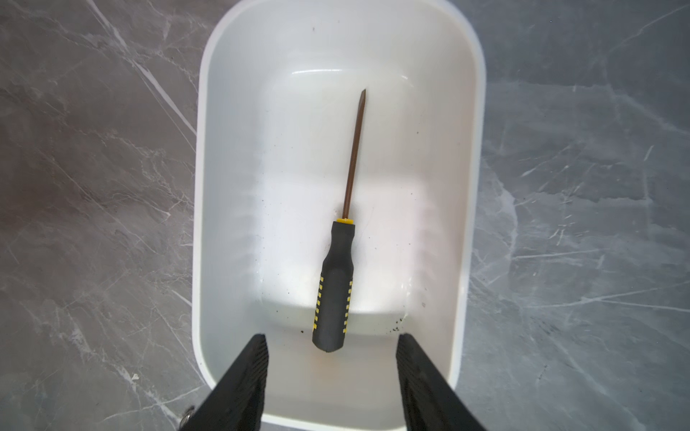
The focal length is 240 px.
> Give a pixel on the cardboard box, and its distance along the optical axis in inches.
This photo doesn't show any cardboard box.
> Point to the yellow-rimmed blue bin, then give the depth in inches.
I don't see a yellow-rimmed blue bin.
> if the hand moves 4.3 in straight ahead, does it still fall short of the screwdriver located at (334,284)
no
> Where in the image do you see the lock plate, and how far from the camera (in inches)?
This photo doesn't show any lock plate.
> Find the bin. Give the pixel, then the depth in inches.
(472,149), 5.2 in
